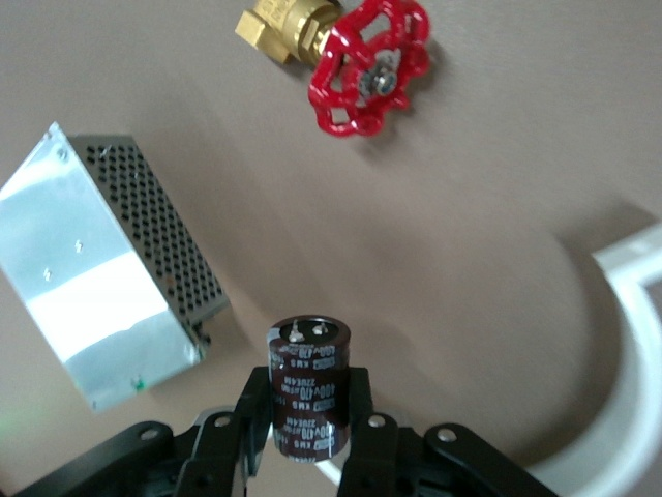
Tell me the distance from the viewpoint to the perforated metal box at x=104, y=269. Report lengths in centimetres. A rough figure will do. Leave out the unit.

20

What depth would a depth sensor at the camera report for the red-handled brass valve at x=367, y=62 (centimetres)? A rough figure will do. Leave out the unit.

12

Which is closer to the camera if you compare point x=32, y=284 and the dark brown cylindrical capacitor at x=308, y=388?

dark brown cylindrical capacitor at x=308, y=388

Guess how far point x=602, y=426 is from the lens. Report lengths in centimetres. A rough figure will do. Leave out the unit.

17

Please tell me the depth of point x=234, y=221 as seen from the camera. Report lengths in centimetres. A rough figure will do. Leave out the unit.

21

Which object lies further away from the lens, point x=509, y=273 or point x=345, y=381?

point x=509, y=273

How far back from the lens is point x=359, y=266 (centimetres)? A rough figure will do. Leave out the unit.

19

